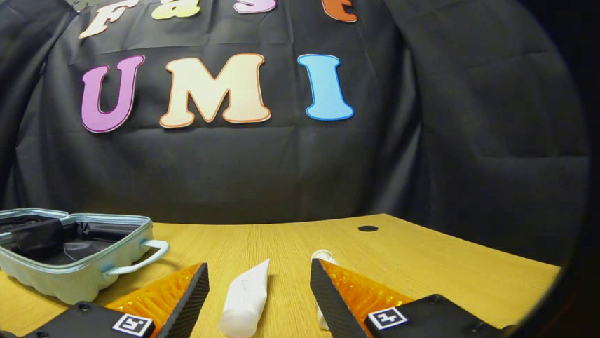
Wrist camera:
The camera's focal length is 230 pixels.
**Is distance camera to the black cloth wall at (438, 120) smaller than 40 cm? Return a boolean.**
False

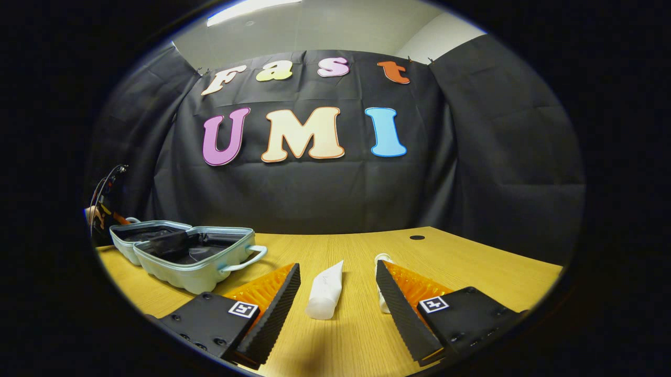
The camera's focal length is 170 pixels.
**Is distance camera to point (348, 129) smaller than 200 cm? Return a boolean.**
True

